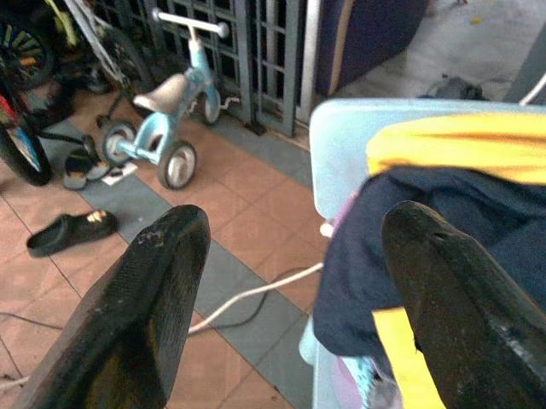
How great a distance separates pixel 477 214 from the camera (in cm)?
21.8

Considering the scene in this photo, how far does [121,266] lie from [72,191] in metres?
1.265

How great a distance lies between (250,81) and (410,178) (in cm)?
112.6

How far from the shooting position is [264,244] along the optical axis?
1.023 metres

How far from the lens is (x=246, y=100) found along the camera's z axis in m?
1.321

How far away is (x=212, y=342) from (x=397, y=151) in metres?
0.746

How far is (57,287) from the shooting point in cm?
93.2

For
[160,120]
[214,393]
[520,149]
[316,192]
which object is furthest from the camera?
[160,120]

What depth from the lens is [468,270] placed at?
0.066 m

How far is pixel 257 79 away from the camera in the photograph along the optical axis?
4.205 ft

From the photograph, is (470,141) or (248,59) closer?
(470,141)

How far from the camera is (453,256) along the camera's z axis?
2.74 inches

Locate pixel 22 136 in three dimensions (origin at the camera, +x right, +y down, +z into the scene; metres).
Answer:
(-0.803, -0.208, 1.086)

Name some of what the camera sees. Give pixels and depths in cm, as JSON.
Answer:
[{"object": "navy garment", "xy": [363, 264], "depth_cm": 21.8}]

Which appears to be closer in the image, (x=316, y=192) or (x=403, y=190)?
(x=403, y=190)

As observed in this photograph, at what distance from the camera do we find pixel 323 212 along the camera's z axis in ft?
1.626

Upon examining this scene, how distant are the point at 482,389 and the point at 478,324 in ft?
0.037

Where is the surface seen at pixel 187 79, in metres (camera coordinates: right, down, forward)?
(-0.305, -0.425, 1.187)
